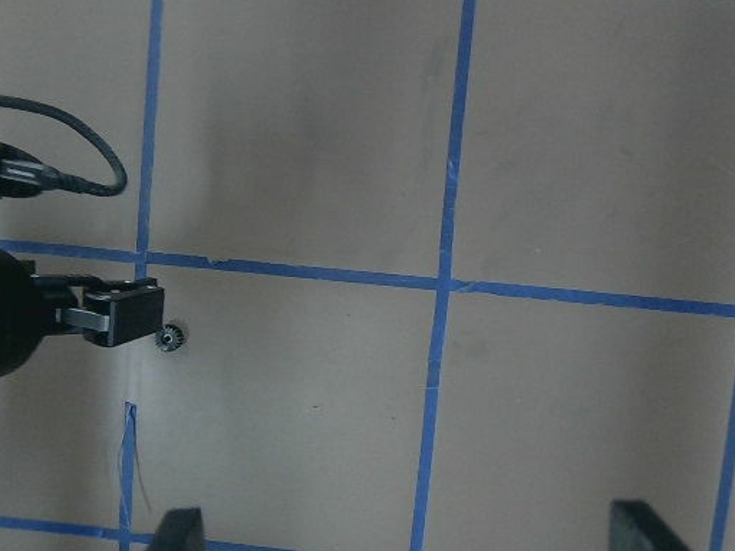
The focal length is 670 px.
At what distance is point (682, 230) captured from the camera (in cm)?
48.7

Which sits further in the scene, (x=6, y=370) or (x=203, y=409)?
(x=203, y=409)

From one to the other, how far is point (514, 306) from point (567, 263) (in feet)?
0.163

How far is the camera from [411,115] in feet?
1.603

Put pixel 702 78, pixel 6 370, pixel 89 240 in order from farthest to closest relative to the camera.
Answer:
pixel 89 240
pixel 702 78
pixel 6 370

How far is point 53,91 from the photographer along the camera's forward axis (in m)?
0.501

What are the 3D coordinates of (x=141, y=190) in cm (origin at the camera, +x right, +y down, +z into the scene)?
(-17.2, -6.5, 50.5)

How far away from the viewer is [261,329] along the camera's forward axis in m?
0.512

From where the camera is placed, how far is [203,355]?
1.697ft

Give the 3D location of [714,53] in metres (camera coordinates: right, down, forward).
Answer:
(0.243, -0.155, 0.472)

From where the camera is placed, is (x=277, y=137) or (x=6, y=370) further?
(x=277, y=137)

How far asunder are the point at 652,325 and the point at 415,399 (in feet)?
0.601

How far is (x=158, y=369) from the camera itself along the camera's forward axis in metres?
0.521

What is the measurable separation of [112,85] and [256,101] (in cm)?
11.0

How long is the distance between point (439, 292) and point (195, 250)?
18.8 cm

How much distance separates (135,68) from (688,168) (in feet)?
1.345

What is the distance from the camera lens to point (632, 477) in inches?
20.02

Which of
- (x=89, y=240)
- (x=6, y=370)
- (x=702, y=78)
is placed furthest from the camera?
(x=89, y=240)

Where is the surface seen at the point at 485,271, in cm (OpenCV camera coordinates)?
(8.8, -0.3, 49.8)

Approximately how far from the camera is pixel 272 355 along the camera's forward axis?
514mm

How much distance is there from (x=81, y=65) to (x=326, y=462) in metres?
0.356

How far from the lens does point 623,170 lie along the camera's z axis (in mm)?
484

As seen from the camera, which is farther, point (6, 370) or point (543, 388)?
point (543, 388)
